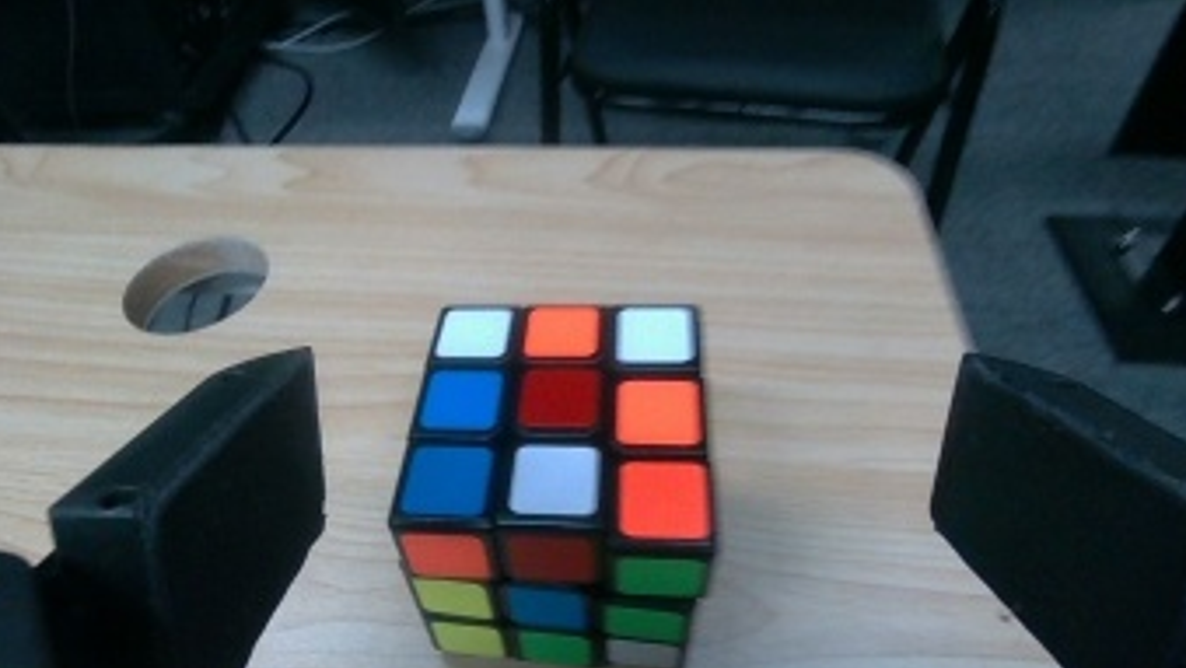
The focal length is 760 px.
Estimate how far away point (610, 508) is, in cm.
12.8
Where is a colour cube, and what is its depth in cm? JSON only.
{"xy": [554, 505], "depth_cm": 12.7}
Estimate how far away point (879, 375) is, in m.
0.21
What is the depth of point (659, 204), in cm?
27.4
